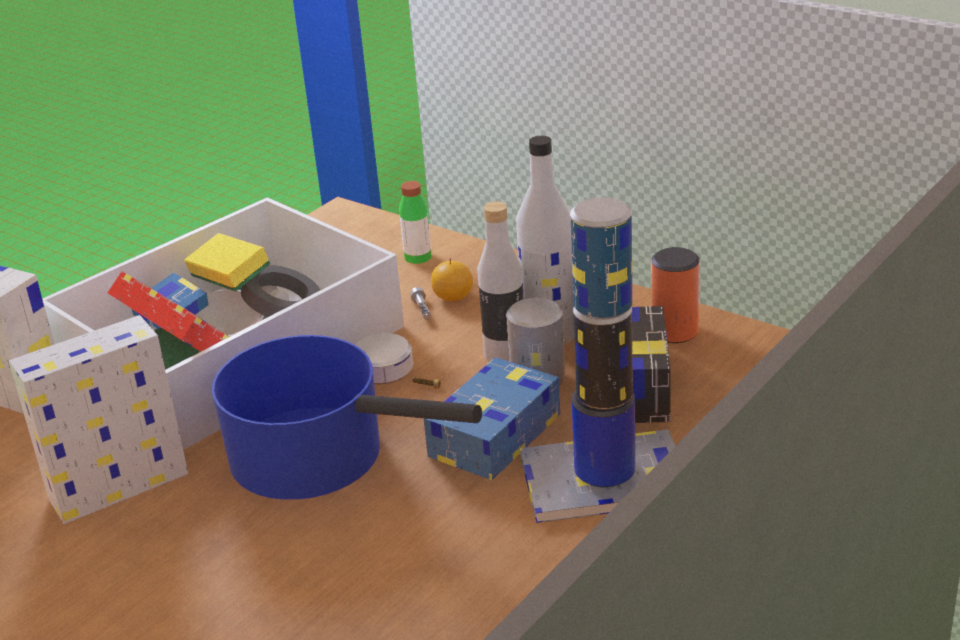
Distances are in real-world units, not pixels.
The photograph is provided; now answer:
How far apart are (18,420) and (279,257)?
0.496 m

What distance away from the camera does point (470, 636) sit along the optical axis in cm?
146.8

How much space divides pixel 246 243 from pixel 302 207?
7.800 ft

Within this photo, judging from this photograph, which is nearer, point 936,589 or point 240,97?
point 936,589

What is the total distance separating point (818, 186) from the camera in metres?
2.104

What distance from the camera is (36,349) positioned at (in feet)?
6.139

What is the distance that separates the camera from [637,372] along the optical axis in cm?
173.6

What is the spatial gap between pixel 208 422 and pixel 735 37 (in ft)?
3.164

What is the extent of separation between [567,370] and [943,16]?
10.683 ft

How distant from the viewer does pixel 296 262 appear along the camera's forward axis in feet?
7.065

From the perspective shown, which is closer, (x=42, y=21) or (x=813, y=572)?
(x=813, y=572)

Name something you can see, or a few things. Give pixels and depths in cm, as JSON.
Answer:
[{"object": "bottle", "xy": [414, 224], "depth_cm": 214.6}, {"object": "box", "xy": [504, 421], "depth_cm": 169.7}]

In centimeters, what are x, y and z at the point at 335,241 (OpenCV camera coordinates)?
(-21.4, -11.6, 204.8)

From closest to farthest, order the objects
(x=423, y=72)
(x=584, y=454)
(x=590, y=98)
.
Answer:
(x=584, y=454) → (x=590, y=98) → (x=423, y=72)

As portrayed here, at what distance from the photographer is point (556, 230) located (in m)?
1.853

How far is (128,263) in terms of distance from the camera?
1.994m

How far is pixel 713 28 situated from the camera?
209.0 cm

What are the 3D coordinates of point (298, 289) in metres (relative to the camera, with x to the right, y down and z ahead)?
(-0.269, -0.045, 2.046)
